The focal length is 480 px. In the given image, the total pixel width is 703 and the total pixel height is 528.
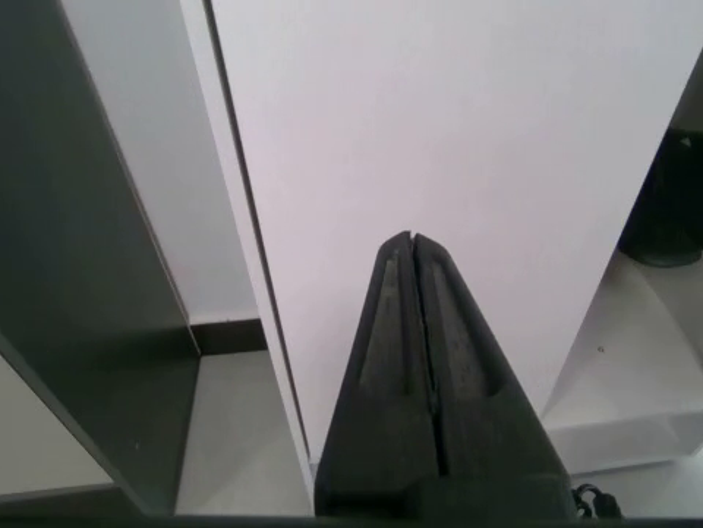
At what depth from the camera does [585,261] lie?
1.147 ft

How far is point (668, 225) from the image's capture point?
0.423 metres

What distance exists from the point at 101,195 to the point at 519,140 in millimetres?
431

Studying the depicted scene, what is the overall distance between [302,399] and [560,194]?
0.280 meters

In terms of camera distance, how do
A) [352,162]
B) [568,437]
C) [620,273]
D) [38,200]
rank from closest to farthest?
[352,162], [38,200], [568,437], [620,273]

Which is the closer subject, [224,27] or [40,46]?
[224,27]

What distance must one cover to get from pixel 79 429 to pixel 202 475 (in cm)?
25.9

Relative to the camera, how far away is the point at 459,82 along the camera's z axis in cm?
25.1

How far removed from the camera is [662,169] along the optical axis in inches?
18.43

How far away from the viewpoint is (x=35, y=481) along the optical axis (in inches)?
19.11

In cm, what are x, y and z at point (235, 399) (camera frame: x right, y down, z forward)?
(-17.8, 20.8, 73.8)

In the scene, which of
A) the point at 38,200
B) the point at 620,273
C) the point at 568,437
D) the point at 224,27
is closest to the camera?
the point at 224,27

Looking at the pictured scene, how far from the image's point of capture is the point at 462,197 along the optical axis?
301mm

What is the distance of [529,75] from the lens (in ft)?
0.824

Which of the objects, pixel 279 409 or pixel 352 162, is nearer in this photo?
pixel 352 162

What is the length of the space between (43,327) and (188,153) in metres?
0.260

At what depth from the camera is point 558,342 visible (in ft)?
1.359

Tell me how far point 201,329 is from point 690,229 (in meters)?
0.661

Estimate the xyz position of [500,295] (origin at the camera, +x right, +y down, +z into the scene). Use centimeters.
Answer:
(11.6, 2.5, 36.6)

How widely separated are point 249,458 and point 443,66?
595 mm

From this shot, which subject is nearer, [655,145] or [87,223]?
[655,145]

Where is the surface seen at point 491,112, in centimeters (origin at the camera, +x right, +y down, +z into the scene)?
(7.8, -8.5, 26.4)

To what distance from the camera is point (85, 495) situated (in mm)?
515
